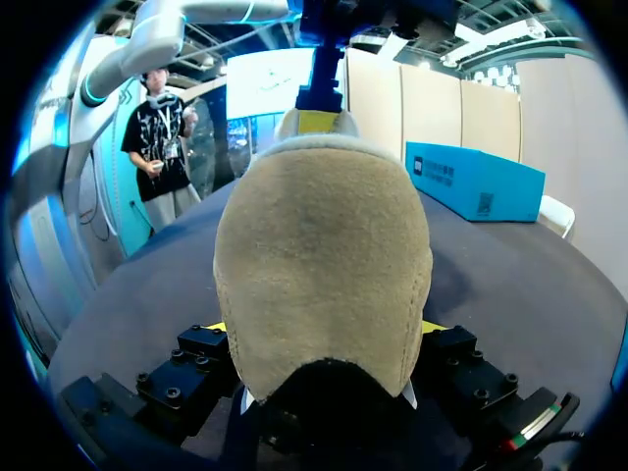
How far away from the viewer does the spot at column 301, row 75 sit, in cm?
132.9 centimetres
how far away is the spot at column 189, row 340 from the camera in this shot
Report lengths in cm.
6.2 centimetres
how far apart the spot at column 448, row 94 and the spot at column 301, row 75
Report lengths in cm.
172.4 centimetres
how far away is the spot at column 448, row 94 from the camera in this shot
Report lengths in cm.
167.2 centimetres
